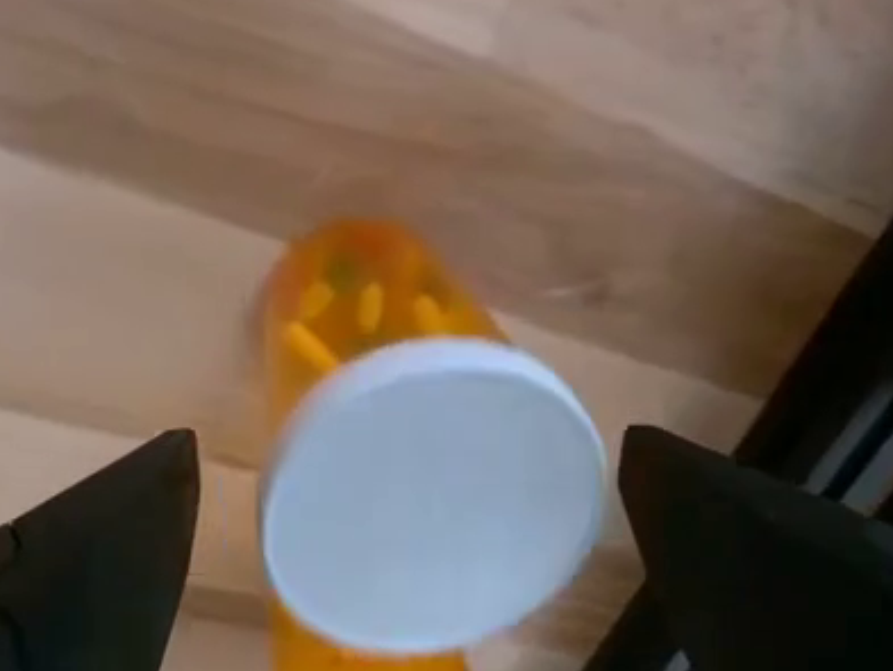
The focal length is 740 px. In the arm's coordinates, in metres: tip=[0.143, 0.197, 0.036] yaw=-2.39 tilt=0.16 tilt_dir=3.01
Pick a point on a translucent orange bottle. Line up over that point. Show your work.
Translucent orange bottle: at (435, 485)
Where the gripper would land: (421, 455)
Offset right in the picture ≈ -0.002 m
Offset up in the picture ≈ 0.006 m, ignoring height (the point only appears below the landing spot because of the viewpoint)
Picture right, in the arm's axes = (cos(yaw), sin(yaw)) = (cos(-2.39), sin(-2.39)) = (-0.731, -0.683)
Picture up, in the arm's axes = (-sin(yaw), cos(yaw)) = (0.683, -0.731)
Move = offset right × picture right + offset up × picture up = -0.002 × (-0.731, -0.683) + 0.006 × (0.683, -0.731) = (0.006, -0.003) m
Target = tip + move = (0.143, 0.197) + (0.006, -0.003) = (0.149, 0.194) m
Distance to move = √(0.006² + (-0.003)²) = 0.007 m
Lined up to begin with (within 0.02 m)? 0.007 < 0.02, so yes
